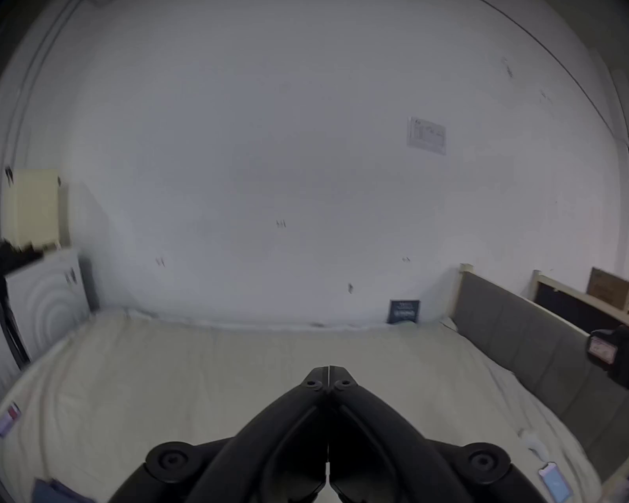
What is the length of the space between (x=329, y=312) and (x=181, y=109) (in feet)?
4.168

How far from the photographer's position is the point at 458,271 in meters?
1.018

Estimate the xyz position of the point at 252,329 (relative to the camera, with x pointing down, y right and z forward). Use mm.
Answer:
(352, -283, 952)

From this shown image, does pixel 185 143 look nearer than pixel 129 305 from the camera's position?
Yes

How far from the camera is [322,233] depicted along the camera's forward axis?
39.29 inches

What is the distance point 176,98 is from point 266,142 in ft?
1.895

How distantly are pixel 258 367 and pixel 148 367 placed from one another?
1.376ft

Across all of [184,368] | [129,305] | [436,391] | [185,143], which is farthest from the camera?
[129,305]

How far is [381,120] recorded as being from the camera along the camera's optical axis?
912 mm

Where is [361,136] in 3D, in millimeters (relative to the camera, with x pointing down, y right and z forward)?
(-526, 207, 926)

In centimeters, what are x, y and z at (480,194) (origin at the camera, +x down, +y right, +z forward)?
(-33.9, 90.9, 99.6)

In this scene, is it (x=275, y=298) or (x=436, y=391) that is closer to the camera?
(x=436, y=391)

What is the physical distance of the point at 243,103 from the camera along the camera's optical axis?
0.867m

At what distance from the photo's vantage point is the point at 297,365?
0.725m

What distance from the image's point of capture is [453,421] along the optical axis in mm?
420

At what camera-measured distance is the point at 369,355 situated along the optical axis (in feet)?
2.577

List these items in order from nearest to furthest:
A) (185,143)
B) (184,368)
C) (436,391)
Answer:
(436,391), (184,368), (185,143)

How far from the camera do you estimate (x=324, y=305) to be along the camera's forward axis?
105.7 cm

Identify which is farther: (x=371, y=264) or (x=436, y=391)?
(x=371, y=264)

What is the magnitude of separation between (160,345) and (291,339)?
0.569 metres

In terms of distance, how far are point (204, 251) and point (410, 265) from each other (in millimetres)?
1000

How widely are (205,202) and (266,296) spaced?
0.526 meters

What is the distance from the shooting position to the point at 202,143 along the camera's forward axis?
892 mm
